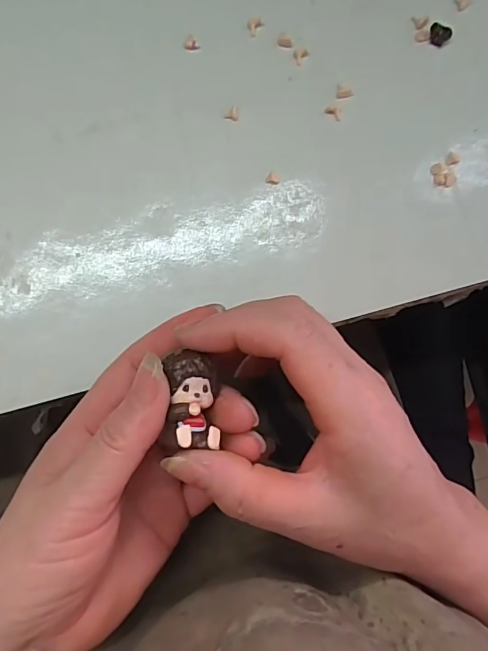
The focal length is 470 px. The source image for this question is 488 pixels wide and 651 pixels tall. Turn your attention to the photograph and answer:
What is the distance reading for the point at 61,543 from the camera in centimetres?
16.6

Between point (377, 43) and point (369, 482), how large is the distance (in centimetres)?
22.4

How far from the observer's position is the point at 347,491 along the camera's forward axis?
0.584ft

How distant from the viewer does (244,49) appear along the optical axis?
0.252 metres

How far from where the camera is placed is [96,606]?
0.189 m

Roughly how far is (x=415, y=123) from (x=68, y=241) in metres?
0.194

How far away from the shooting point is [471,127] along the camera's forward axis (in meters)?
0.251

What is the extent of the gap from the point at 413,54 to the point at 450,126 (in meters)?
0.044

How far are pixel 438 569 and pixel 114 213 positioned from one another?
0.223 meters

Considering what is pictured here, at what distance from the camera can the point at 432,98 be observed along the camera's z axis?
0.253 m

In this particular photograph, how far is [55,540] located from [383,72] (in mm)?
267

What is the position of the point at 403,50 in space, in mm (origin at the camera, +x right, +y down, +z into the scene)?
(85, -147, 254)

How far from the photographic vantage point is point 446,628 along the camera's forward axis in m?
0.172

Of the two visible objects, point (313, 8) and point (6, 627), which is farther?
point (313, 8)

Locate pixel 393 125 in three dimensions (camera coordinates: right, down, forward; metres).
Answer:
(0.079, -0.106, 0.251)

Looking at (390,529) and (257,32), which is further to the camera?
(257,32)

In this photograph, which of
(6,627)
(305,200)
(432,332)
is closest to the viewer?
(6,627)

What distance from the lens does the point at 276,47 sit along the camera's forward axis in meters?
0.252

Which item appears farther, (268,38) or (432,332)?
(432,332)

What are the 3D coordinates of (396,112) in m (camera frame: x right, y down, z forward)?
(0.081, -0.113, 0.251)

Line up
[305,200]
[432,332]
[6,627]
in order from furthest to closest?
1. [432,332]
2. [305,200]
3. [6,627]

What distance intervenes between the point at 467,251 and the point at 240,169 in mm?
128

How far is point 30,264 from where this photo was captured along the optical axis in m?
0.249
